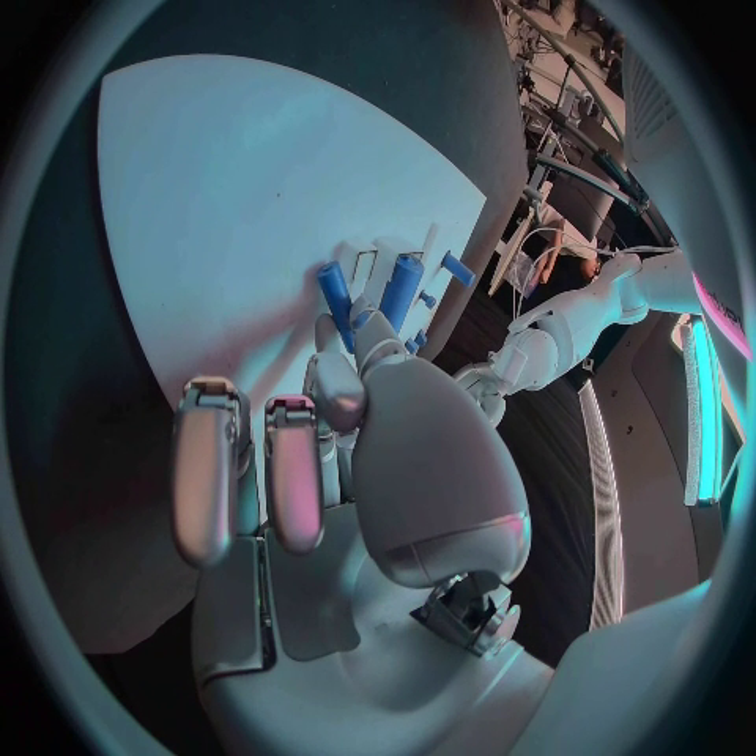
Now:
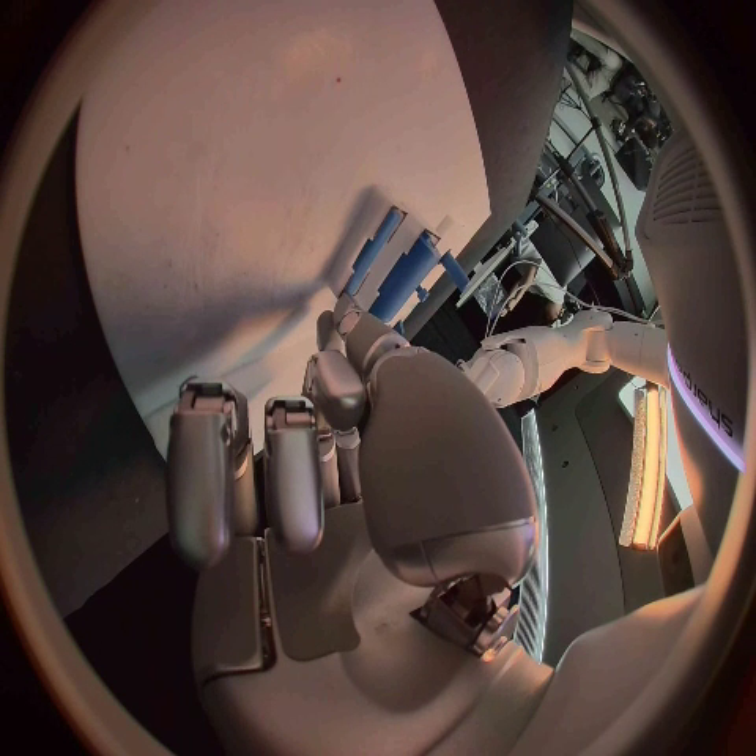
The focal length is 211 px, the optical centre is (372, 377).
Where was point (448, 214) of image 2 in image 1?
[433, 223]
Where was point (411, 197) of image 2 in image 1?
[384, 229]
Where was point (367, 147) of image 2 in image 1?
[323, 218]
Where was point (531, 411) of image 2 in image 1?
[587, 382]
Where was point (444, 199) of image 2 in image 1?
[422, 212]
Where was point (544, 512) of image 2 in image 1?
[613, 487]
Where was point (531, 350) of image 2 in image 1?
[561, 321]
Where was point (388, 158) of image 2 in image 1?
[345, 215]
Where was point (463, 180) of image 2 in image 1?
[436, 187]
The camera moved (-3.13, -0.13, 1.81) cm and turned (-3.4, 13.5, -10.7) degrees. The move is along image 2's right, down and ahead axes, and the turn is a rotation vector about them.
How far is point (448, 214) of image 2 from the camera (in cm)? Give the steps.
Match in image 1: (433, 223)
Lens distortion: too large to triangulate
Estimated depth ≈ 16.6 cm
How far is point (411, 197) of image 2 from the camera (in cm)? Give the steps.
Match in image 1: (384, 229)
Lens distortion: too large to triangulate
Estimated depth ≈ 11.3 cm
